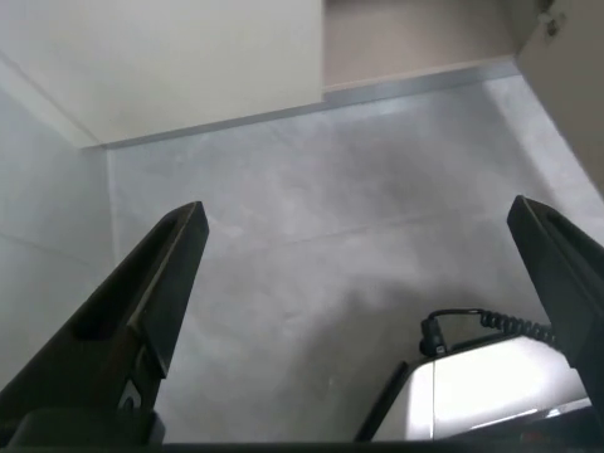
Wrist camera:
depth from camera for the spot at pixel 590,71 -> 59.6 centimetres
depth from camera for the spot at pixel 223,191 -> 83.0 centimetres
depth from camera for the spot at pixel 79,214 -> 70.0 centimetres
depth from camera for the spot at pixel 329,57 -> 75.1 centimetres
depth from camera for the spot at pixel 315,306 -> 75.8 centimetres
depth from camera for the spot at pixel 376,274 -> 76.9 centimetres
What's the distance from my viewpoint to the spot at pixel 27,184? -> 58.1 centimetres
